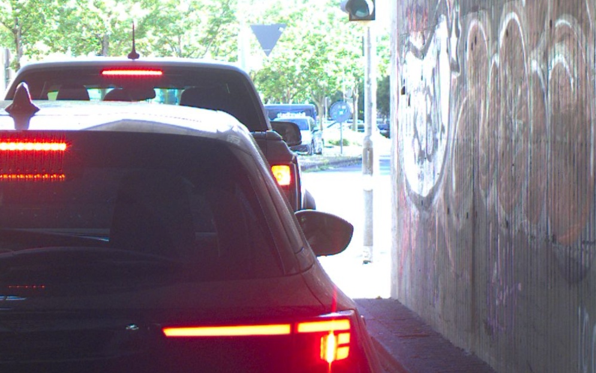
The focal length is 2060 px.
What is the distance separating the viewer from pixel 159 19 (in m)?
77.9

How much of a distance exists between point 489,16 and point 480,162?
2.98ft

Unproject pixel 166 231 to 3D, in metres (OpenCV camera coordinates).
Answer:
(-0.29, 0.10, 4.58)

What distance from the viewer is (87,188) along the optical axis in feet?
15.6

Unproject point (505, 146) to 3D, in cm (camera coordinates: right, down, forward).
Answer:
(115, -22, 1146)

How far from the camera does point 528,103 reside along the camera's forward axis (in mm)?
10751

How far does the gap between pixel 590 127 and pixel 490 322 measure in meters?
2.89

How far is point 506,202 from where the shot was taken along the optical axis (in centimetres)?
1145

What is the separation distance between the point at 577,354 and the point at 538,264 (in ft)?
3.12

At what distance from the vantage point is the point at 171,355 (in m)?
4.32

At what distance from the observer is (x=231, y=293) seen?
449cm

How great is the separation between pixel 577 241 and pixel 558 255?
18.6 inches

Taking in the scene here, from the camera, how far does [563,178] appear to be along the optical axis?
980 cm

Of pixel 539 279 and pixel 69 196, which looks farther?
pixel 539 279

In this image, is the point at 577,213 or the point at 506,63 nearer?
the point at 577,213

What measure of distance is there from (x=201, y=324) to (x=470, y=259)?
852cm

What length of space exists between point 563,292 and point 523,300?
1.15 metres

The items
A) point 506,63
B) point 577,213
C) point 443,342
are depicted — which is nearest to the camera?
point 577,213

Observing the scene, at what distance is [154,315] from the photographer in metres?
4.35

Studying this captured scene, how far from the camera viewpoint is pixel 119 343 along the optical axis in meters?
4.22

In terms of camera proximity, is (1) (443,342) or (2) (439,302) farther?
(2) (439,302)

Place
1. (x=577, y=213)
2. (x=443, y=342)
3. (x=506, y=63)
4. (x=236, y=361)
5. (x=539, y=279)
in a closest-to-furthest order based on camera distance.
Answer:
(x=236, y=361) → (x=577, y=213) → (x=539, y=279) → (x=506, y=63) → (x=443, y=342)

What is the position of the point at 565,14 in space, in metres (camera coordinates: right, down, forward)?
(1.25, -0.80, 9.68)
